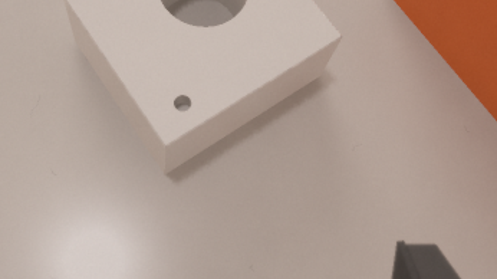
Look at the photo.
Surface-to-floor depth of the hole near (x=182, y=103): 0.8 cm
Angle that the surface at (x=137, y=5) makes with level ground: 0°
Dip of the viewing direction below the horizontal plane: 71°
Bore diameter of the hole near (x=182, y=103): 0.6 cm
